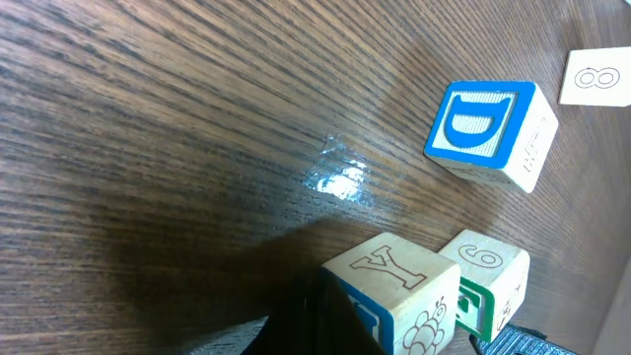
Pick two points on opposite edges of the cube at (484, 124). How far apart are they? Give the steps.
Physical size: about 3.9 cm
Opposite edges: (440, 108), (548, 149)
Size in pixels = sqrt((548 - 440)^2 + (149 - 108)^2) = 116 px
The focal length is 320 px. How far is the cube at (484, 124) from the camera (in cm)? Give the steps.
Depth = focal length * physical size / size in pixels = 320 * 3.9 / 116 = 10.8 cm
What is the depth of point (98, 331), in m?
0.065
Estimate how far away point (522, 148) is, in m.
0.098
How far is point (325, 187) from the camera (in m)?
0.094
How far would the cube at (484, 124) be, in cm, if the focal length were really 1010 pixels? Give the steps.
Depth = focal length * physical size / size in pixels = 1010 * 3.9 / 116 = 34.0 cm
